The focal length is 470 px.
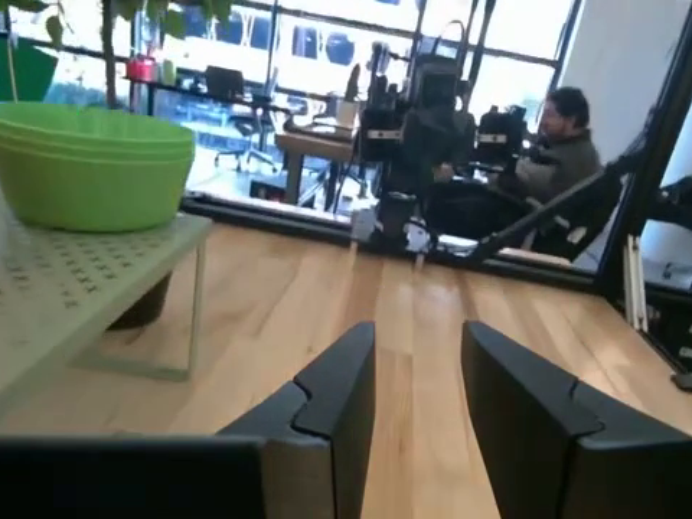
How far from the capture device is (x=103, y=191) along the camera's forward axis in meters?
0.272

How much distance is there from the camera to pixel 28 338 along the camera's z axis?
0.596 feet

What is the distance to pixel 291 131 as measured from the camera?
2.233 m

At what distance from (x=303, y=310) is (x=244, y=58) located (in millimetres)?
4168

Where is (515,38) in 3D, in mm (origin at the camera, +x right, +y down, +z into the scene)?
(1469, -1914, 3936)

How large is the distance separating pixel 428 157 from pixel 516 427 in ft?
1.666

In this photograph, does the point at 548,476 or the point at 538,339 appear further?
the point at 538,339

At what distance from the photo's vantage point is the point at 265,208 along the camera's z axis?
2.777 ft

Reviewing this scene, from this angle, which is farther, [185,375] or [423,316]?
[423,316]

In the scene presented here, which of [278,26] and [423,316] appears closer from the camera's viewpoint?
[423,316]

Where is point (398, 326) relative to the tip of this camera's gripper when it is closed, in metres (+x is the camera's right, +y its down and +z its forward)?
(0.043, 0.057, 0.425)

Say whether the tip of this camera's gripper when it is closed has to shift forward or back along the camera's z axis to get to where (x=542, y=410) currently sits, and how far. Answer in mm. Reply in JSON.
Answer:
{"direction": "back", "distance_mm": 44}

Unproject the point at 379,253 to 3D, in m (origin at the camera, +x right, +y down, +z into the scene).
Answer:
(0.057, -0.010, 0.767)

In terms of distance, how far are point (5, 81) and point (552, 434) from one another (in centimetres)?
472.7

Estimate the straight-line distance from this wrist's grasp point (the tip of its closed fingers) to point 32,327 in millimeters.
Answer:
161

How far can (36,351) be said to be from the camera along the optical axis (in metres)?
0.175

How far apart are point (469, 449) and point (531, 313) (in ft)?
1.067

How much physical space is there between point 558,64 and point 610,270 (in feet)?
12.614

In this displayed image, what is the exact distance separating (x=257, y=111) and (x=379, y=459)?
429.9 cm

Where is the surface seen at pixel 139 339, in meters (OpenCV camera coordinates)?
(-0.186, 0.073, 0.434)

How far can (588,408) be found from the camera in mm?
63

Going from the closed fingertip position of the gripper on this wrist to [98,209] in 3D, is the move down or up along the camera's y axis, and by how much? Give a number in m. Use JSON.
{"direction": "up", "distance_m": 0.049}

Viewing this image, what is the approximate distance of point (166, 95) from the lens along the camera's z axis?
4.515 meters

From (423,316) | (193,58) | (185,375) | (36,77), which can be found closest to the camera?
(185,375)

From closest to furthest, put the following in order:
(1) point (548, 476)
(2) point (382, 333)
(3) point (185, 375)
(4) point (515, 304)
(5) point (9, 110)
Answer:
(1) point (548, 476) → (5) point (9, 110) → (3) point (185, 375) → (2) point (382, 333) → (4) point (515, 304)

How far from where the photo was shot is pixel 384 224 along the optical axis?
2.490ft

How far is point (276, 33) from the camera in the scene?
407.8cm
